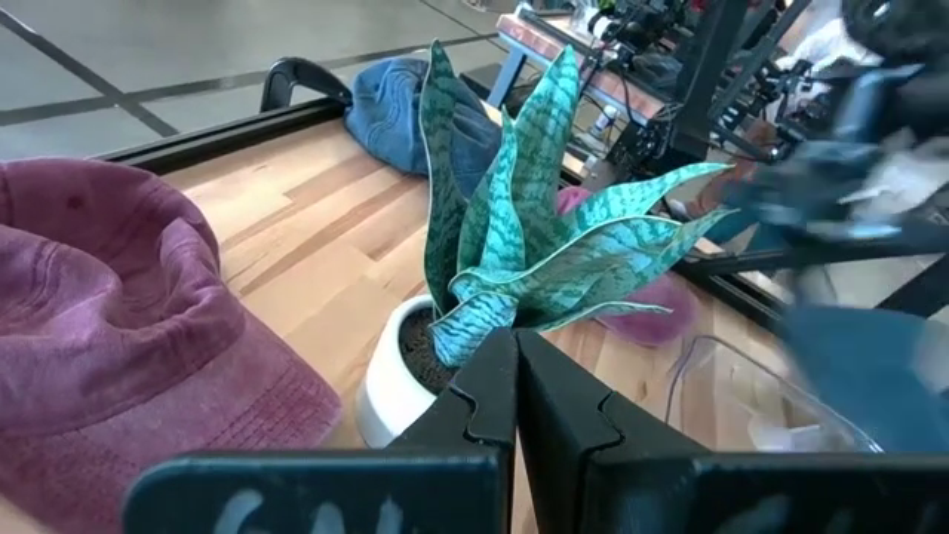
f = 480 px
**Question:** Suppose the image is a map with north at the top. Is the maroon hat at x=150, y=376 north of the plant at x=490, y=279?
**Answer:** no

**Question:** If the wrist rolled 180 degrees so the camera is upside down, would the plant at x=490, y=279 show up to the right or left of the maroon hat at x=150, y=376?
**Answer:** left

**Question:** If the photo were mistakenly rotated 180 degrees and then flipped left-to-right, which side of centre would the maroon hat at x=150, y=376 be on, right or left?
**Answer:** left

